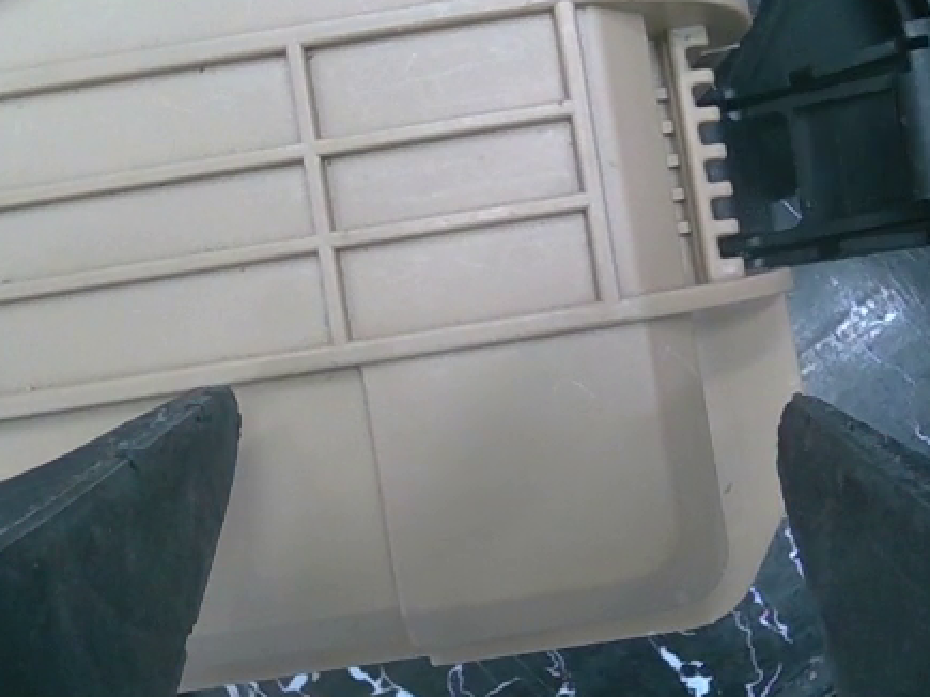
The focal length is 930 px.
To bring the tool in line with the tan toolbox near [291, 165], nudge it left.
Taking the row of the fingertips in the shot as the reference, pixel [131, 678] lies below it.
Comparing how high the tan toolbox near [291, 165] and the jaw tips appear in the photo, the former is higher.
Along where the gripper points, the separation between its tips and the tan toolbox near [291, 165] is 38 mm.
